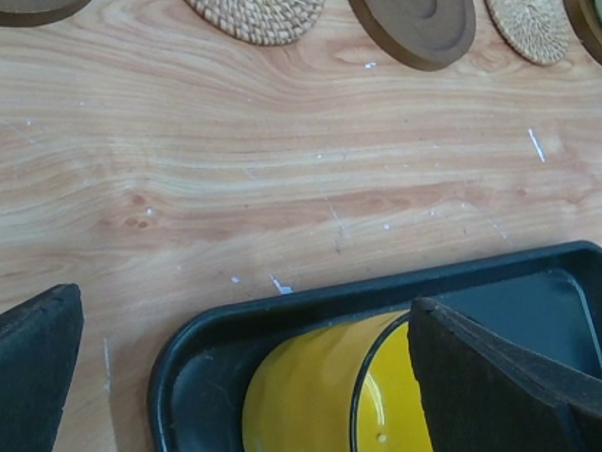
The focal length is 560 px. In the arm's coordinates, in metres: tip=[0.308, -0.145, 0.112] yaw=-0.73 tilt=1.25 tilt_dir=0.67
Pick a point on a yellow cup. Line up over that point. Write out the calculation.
Yellow cup: pixel (337, 445)
Spot straight below the gripper: (133, 346)
Offset right in the image: about 0.049 m
Offset up in the image: about -0.035 m
Image right, in the arm's axes = (cos(yaw), sin(yaw)) = (cos(-0.73), sin(-0.73)) = (0.745, -0.667)
Image up, in the arm's axes = (-sin(yaw), cos(yaw)) = (0.667, 0.745)
Move = offset right * image right + offset up * image up = 0.049 * (0.745, -0.667) + (-0.035) * (0.667, 0.745) = (0.013, -0.059) m
Target = tip + move = (0.308, -0.145) + (0.013, -0.059) = (0.321, -0.204) m
Distance to move = sqrt(0.013^2 + (-0.059)^2) = 0.060 m
Lined up before moving (within 0.02 m)? 0.060 >= 0.02, so no
